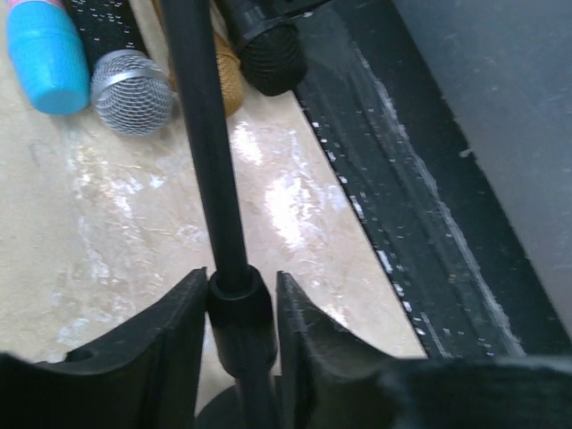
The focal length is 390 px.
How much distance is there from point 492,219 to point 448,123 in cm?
8.4

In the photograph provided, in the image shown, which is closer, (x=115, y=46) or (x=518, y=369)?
(x=518, y=369)

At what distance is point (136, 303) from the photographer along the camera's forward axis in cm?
25.2

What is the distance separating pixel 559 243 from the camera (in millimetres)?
322

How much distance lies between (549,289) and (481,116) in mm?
148

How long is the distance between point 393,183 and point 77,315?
245 millimetres

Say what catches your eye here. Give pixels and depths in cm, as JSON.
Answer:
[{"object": "black rail", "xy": [414, 223], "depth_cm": 30.1}, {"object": "pole", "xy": [209, 152], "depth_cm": 10.9}]

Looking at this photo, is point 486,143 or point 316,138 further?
point 486,143

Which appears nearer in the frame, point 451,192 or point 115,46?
point 115,46

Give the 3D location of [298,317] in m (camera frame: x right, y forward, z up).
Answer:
(0.003, 0.099, -0.027)

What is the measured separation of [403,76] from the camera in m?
0.317

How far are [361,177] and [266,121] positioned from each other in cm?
8.4

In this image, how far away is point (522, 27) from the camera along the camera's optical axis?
1.149 feet

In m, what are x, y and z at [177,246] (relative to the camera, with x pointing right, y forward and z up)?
(-0.076, 0.264, -0.022)

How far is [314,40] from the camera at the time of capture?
0.308 metres

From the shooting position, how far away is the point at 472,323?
0.297 m

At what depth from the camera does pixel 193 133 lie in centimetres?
10.7

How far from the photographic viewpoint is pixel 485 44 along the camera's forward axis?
1.112 feet
